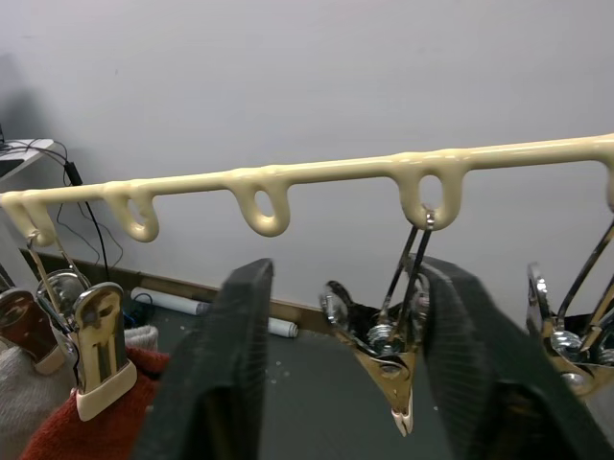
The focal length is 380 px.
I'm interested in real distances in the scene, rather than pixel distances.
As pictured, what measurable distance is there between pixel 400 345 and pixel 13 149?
42.29 inches

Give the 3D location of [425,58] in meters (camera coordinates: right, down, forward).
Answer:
(0.221, -0.318, 0.697)

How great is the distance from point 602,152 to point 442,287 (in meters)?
0.05

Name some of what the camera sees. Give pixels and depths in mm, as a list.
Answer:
- small dark metal clips [395,346]: 100 mm

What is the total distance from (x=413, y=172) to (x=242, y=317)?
52 millimetres

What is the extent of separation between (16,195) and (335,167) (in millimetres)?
103

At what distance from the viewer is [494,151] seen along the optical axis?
0.09 meters

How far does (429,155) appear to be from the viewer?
9.1 cm

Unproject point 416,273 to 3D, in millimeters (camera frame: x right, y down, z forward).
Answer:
(27, 11, 93)

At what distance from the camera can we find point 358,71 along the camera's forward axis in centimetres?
74.0

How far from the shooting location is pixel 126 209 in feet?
0.39

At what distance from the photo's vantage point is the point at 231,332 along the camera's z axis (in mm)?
68

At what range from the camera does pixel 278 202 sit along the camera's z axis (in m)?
0.10

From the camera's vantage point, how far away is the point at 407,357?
0.327ft

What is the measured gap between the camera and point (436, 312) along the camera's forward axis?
0.274 feet
